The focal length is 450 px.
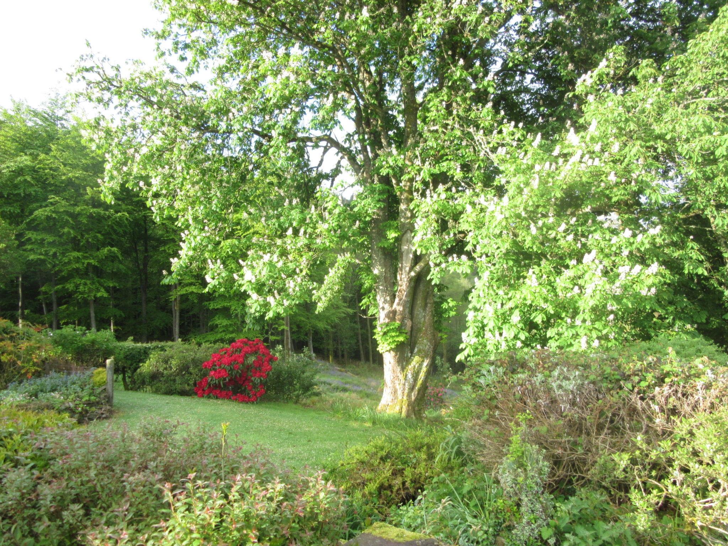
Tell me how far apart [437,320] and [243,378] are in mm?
5966

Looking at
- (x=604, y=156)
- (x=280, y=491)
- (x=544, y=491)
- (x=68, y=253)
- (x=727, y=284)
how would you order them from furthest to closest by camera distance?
(x=68, y=253)
(x=727, y=284)
(x=604, y=156)
(x=544, y=491)
(x=280, y=491)

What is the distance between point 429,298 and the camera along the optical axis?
1076 centimetres

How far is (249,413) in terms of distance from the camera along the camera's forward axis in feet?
33.6

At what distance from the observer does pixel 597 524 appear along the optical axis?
10.8 ft

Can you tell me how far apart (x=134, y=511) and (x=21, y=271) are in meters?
25.3

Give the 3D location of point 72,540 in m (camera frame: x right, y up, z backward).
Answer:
(-1.85, -1.70, -2.88)

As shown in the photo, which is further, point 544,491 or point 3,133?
point 3,133

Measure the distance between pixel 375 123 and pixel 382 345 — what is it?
5.31 m

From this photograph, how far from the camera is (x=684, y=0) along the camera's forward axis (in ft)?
34.4

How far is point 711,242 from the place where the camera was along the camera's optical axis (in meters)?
9.62

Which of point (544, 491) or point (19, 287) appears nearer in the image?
point (544, 491)

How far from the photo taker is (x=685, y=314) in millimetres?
8438

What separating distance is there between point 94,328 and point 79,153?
12.9m

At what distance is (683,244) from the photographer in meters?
8.76

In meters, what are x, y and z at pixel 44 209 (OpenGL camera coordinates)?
(-15.79, 3.15, -22.47)

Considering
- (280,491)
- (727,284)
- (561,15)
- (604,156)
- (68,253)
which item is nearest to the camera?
(280,491)

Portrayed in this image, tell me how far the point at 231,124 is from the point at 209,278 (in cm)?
322

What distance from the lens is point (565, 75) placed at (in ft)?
31.4

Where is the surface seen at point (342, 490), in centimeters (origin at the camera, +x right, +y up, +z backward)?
(-18, -182, -381)

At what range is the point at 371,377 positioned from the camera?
30578mm

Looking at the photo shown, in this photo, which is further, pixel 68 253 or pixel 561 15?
pixel 68 253

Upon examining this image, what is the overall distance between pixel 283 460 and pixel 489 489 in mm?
1883
